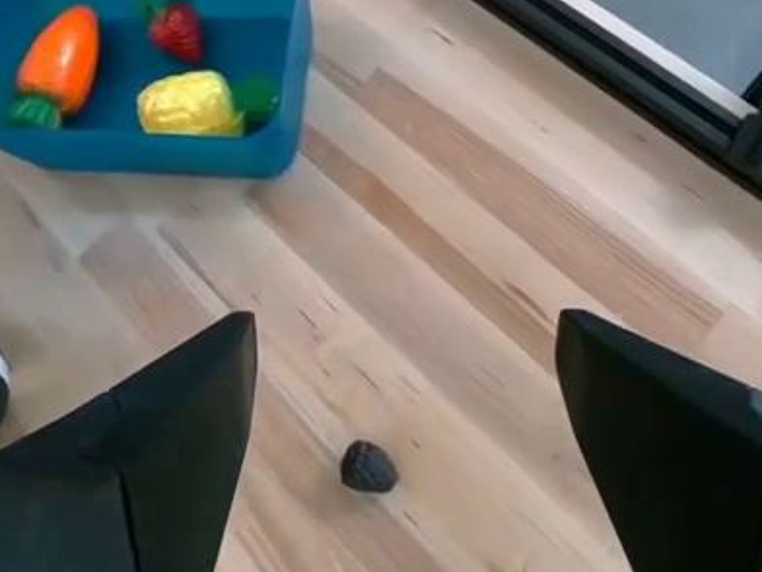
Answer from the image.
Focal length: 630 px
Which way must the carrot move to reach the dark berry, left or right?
Right

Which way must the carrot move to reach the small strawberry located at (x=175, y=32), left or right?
Right

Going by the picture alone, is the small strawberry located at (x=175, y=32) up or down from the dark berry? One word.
Up

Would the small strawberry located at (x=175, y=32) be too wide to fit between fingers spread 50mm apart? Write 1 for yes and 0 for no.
0

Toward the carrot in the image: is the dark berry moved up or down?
Up

